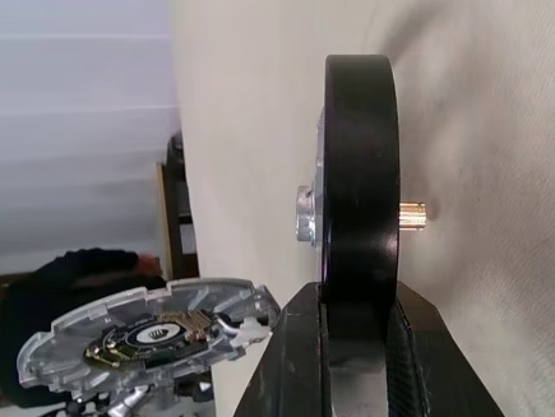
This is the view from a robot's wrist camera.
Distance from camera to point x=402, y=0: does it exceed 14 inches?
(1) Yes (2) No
(2) No
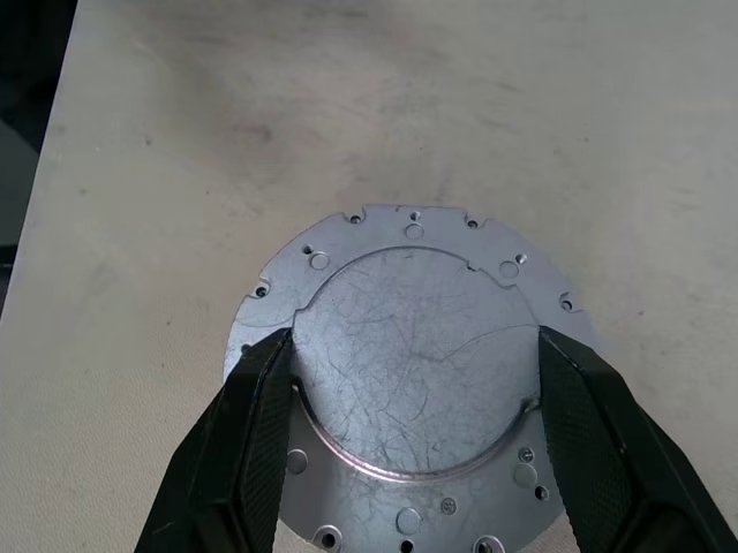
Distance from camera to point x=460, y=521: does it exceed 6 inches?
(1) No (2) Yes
(1) No
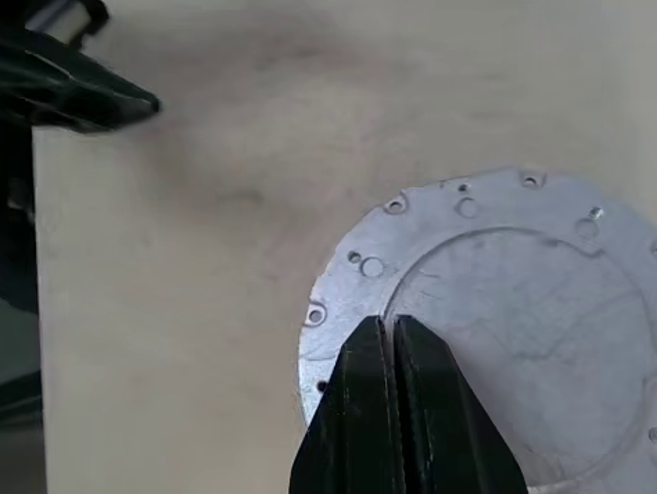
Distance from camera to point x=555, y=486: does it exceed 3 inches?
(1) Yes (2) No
(1) Yes
